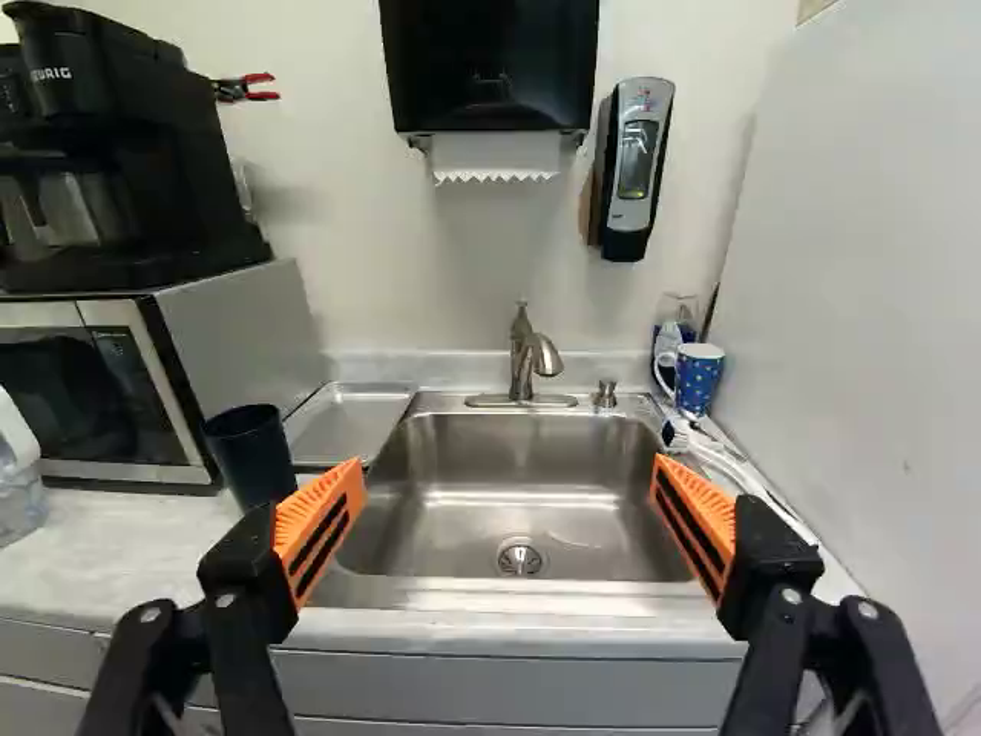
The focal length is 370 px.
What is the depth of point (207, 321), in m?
0.543
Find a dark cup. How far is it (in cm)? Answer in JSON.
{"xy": [247, 437], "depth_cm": 45.6}
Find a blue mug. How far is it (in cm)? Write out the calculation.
Location: (696, 361)
Edges: (655, 364), (716, 384)
Size in the image = √((716 − 655)² + (384 − 364)²) = 64 px
True size ≈ 13.4 cm
Depth = focal length × true size ÷ size in the image = 370 × 13.4 ÷ 64 = 77.5 cm
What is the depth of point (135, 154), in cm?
49.8
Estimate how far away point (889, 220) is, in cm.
40.2
